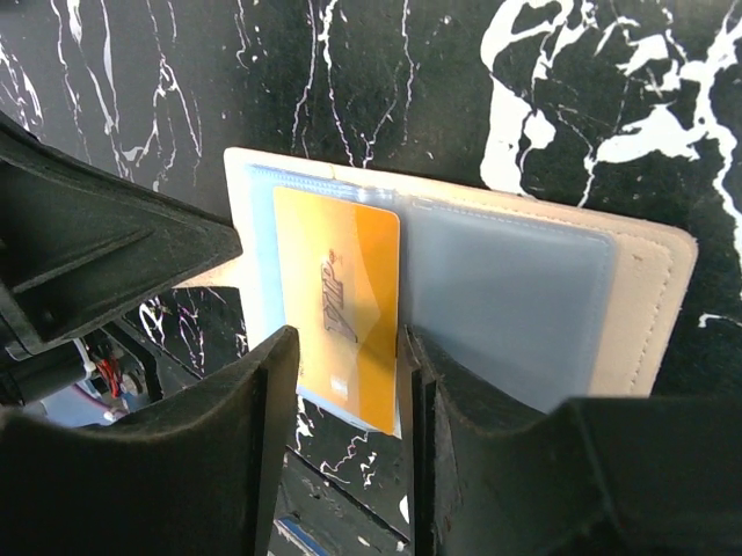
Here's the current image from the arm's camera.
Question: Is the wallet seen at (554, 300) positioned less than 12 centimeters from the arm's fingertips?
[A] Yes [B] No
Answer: A

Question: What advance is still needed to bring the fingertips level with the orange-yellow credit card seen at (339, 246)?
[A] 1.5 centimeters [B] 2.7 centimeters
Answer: B

